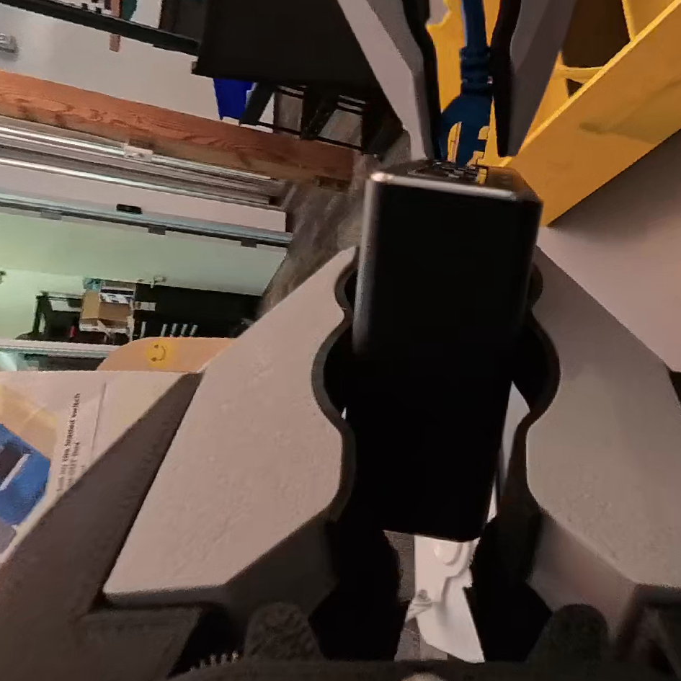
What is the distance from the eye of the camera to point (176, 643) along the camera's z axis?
6.5 centimetres

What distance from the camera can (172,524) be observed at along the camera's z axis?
7.7 cm

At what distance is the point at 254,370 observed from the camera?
0.099 m

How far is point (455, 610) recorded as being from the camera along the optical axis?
572 millimetres

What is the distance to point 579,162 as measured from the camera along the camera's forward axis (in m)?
0.384

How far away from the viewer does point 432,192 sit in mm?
85

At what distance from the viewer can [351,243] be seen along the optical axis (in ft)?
10.603

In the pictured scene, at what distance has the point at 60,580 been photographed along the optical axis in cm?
7.3

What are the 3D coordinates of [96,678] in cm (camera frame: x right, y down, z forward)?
(-2.2, 3.2, 6.4)

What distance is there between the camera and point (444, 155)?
0.465ft
